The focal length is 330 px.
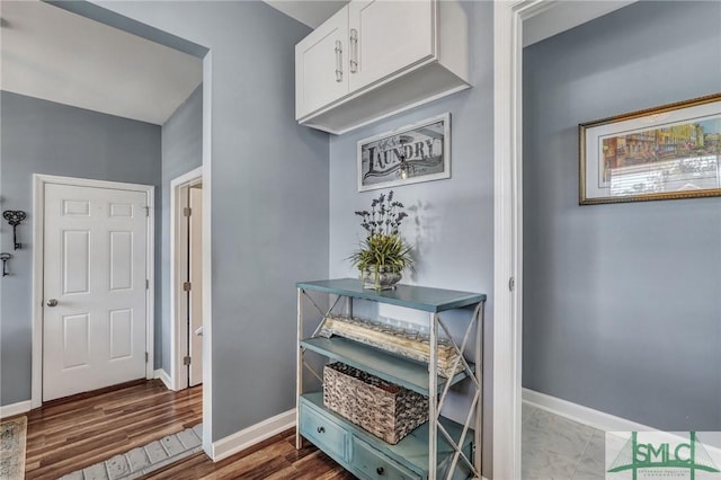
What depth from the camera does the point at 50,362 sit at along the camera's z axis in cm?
291

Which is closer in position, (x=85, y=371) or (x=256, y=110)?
(x=256, y=110)

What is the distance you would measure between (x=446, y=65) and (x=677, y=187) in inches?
62.2

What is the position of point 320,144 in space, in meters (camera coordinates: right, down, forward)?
(-0.30, -0.71, 2.49)

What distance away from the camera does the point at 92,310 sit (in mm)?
3117

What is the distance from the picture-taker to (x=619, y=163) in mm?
2158

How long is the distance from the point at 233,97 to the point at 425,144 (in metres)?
1.20

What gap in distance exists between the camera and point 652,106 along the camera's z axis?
2025 millimetres

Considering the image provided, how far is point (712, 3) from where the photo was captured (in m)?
1.82

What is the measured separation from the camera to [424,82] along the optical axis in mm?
1671

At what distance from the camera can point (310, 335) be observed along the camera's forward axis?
8.05 feet

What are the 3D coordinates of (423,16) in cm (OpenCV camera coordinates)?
(27, -97, 145)

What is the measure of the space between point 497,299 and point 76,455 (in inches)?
107

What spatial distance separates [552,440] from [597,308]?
0.90m

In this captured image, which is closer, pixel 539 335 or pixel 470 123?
pixel 470 123

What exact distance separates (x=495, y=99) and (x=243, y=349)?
1996mm

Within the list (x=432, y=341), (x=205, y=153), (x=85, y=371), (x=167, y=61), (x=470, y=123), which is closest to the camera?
(x=432, y=341)

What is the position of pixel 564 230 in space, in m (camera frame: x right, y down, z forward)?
(1.46, -0.07, 2.39)

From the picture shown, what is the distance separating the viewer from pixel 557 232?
2.42 meters

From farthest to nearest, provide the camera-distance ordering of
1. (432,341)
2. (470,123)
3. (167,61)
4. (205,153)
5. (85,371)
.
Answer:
(85,371)
(167,61)
(205,153)
(470,123)
(432,341)

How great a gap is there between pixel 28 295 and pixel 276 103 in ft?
8.78

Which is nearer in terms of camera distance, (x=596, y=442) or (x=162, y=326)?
(x=596, y=442)

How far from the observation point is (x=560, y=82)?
2.40m
